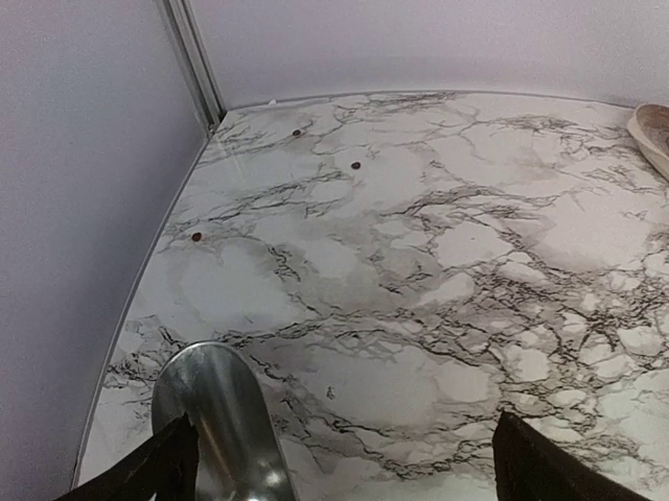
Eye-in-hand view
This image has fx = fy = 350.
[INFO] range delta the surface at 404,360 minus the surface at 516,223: -2.0 inches.
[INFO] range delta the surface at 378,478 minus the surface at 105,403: -1.6 inches.
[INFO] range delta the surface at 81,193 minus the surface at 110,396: 1.9 inches.
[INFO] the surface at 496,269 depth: 9.0 inches.
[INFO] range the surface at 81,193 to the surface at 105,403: 7.1 inches.
